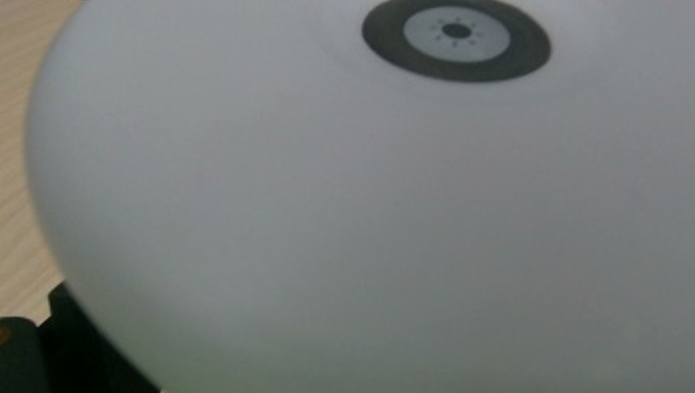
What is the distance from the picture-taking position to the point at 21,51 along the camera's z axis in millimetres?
280

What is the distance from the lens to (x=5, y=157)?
0.219m

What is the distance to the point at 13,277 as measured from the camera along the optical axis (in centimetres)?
17.5

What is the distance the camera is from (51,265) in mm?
178

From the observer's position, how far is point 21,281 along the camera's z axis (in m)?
0.174

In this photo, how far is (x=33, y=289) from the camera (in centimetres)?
17.1
